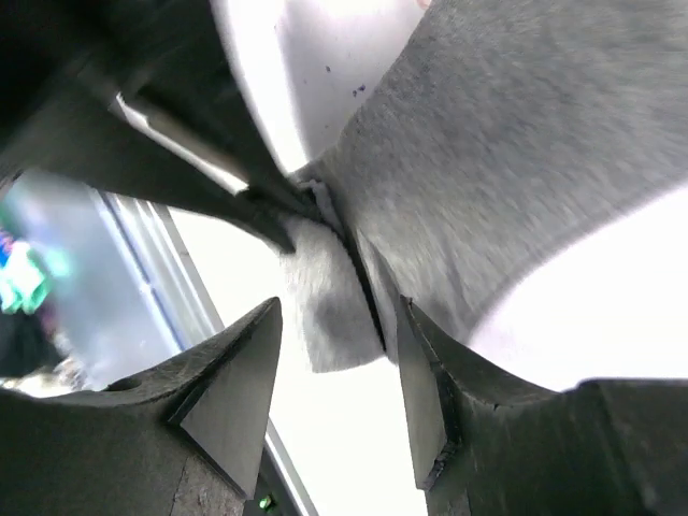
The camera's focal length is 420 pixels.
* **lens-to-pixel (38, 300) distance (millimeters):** 569
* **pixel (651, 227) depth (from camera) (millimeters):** 113
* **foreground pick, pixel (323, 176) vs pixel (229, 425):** pixel (229, 425)
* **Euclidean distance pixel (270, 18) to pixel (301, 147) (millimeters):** 52
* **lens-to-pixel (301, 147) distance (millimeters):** 184
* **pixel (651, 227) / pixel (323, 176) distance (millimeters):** 112
